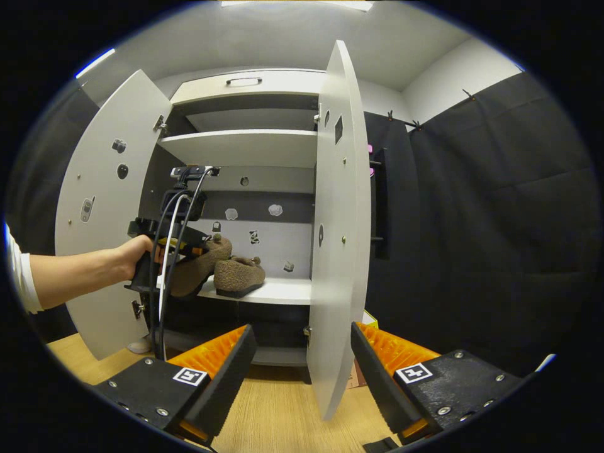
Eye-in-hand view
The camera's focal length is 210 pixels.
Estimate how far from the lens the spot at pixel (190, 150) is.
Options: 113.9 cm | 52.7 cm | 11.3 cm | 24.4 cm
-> 52.7 cm
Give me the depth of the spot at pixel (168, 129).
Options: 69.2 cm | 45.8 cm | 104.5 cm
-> 45.8 cm
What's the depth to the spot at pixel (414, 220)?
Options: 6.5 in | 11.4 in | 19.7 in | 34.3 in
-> 34.3 in
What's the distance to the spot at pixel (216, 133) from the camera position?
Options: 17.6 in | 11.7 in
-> 17.6 in
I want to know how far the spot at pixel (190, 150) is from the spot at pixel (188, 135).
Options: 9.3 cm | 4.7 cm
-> 9.3 cm
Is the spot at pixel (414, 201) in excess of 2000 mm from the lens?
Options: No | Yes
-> No
